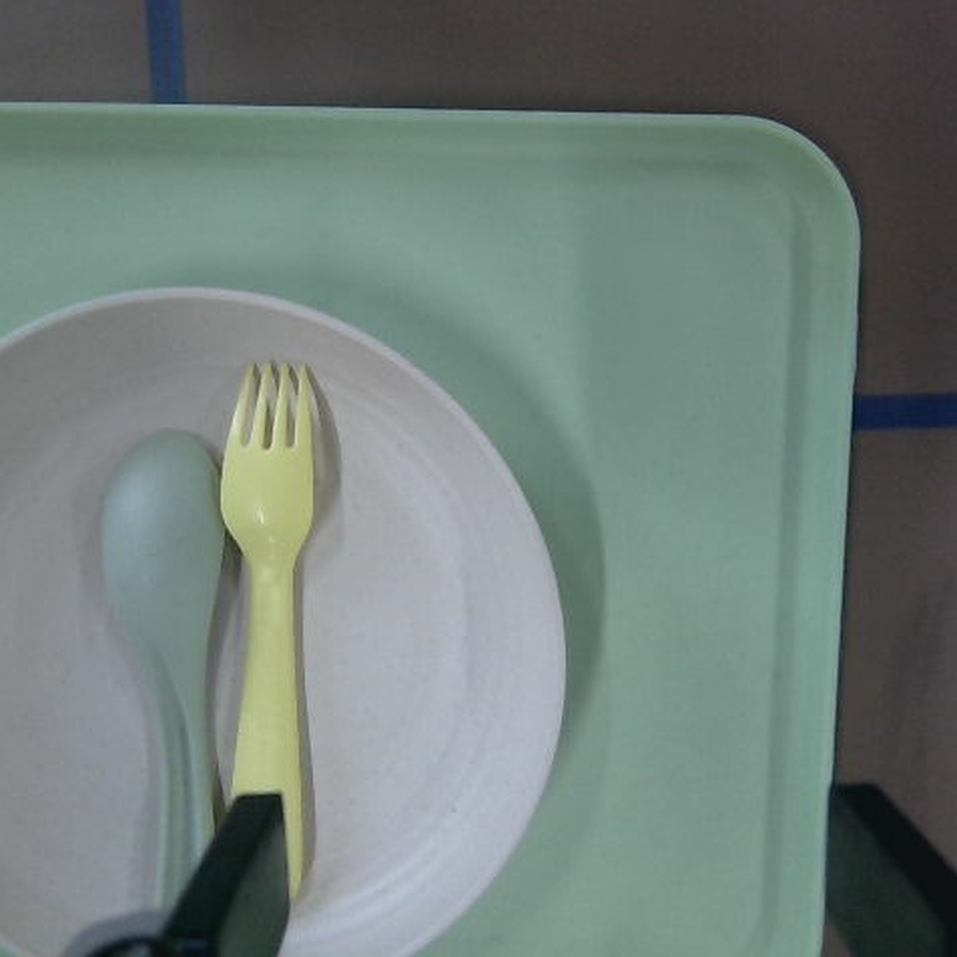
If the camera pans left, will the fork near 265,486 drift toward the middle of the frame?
Yes
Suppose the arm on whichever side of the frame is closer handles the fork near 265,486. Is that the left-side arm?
Yes
